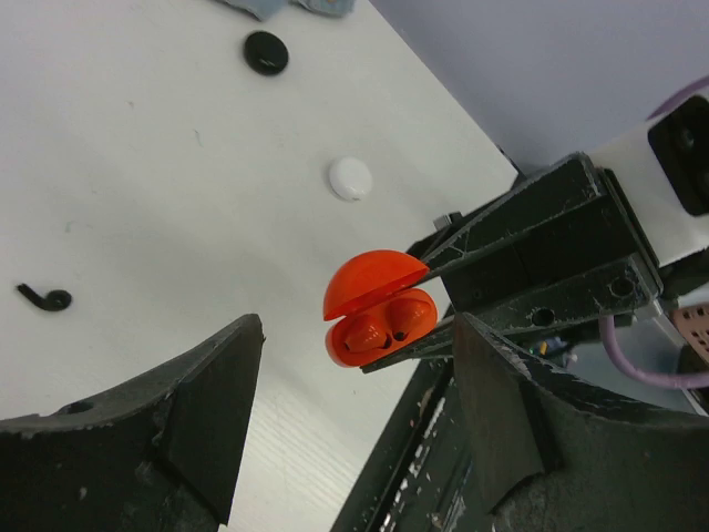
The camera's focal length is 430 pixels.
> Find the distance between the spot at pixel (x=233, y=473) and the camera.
about 113 mm
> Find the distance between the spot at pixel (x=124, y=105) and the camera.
about 367 mm
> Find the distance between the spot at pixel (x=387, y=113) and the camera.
about 544 mm
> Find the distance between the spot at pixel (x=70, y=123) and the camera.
about 339 mm
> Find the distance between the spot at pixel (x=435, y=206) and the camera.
about 538 mm
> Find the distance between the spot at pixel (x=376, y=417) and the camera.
about 401 mm
